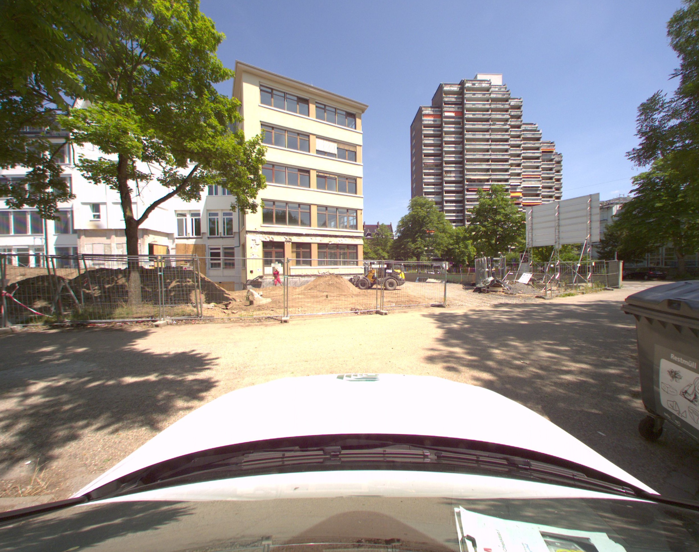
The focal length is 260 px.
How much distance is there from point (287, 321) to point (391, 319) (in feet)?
11.0

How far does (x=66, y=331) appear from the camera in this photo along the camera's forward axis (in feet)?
22.8

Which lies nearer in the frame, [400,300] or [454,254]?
[400,300]

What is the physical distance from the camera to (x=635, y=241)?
31322mm

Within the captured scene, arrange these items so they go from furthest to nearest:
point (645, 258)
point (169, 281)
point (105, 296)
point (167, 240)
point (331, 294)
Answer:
1. point (645, 258)
2. point (167, 240)
3. point (331, 294)
4. point (169, 281)
5. point (105, 296)

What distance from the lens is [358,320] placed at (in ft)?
27.7

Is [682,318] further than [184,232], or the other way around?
[184,232]

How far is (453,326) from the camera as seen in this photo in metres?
7.37

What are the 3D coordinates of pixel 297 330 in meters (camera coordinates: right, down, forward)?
(-1.55, 1.51, 7.09)

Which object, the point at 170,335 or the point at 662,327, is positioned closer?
the point at 662,327

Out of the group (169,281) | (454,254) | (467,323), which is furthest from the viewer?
(454,254)

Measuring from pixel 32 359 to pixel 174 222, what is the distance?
3113 centimetres

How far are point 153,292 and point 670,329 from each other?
617 inches

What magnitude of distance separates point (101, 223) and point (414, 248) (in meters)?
36.8

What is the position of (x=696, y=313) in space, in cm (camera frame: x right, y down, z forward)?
(235, 27, 179)

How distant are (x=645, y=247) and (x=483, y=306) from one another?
3975 cm

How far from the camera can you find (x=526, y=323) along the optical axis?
25.1 feet

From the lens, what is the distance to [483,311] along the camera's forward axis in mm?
10267

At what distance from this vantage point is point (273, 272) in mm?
26989

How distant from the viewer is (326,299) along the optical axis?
46.7 ft

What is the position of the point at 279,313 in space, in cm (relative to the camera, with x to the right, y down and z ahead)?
(-281, 145, 982)

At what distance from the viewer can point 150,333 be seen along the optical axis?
6.72m

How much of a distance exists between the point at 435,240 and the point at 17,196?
37762 mm
